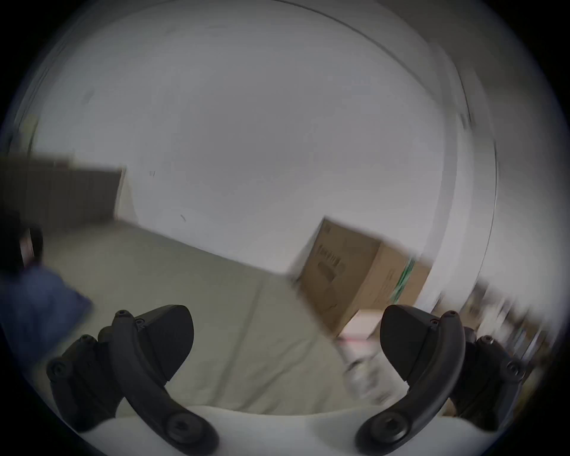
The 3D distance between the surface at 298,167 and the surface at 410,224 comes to 130.7cm.
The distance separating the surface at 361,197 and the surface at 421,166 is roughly 92.8cm.
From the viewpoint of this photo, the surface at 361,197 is 123.5cm away.
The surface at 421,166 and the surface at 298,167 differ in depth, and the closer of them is the surface at 298,167.
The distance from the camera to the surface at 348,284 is 69.6cm.
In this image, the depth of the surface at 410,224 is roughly 143.2cm.
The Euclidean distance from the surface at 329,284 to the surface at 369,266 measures 26.8cm.
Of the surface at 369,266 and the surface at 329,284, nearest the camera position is the surface at 369,266.
